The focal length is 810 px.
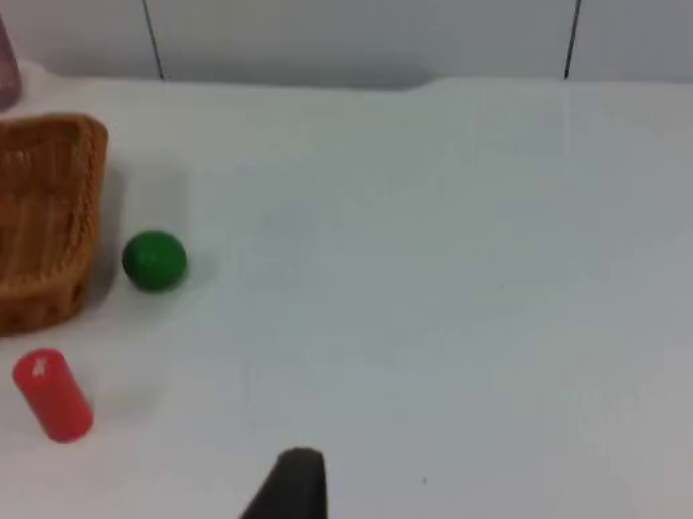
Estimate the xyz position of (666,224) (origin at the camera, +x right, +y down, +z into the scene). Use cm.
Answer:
(24.3, -2.7, 61.8)

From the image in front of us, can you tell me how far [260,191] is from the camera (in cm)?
66.8

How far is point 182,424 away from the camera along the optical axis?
49.8 centimetres

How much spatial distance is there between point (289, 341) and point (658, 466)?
0.240 metres

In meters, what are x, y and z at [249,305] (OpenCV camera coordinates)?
(-0.068, 0.032, 0.571)

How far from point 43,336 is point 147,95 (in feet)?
1.012

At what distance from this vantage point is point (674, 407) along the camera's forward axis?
1.613 ft

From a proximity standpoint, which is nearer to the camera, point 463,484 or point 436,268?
point 463,484

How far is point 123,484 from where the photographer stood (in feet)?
1.539

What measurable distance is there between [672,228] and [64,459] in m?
0.453

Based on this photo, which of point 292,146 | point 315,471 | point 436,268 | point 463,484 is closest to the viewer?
point 315,471

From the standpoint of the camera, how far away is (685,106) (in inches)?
29.00

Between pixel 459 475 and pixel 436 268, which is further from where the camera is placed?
pixel 436 268

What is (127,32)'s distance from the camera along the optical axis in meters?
0.828

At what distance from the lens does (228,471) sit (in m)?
0.472

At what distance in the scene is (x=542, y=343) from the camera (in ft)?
1.750

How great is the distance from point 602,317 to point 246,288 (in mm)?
248
